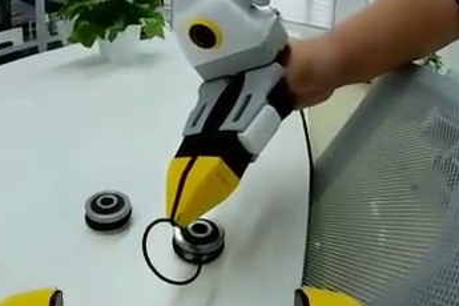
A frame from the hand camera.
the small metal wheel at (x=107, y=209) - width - 41 mm
